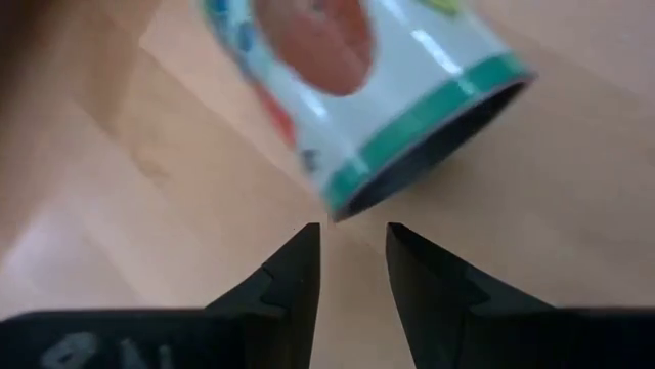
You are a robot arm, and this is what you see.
As shown by the wrist cam, the gripper reaches the green-and-red labelled can in aim by moving up.
In camera coordinates, the green-and-red labelled can has a depth of 2.7 inches.
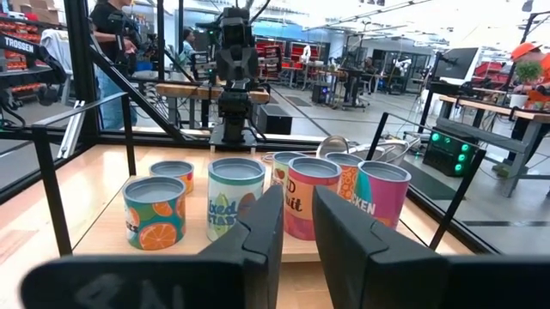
In camera coordinates, the black bar at (479, 154) has a depth of 12.5 inches.
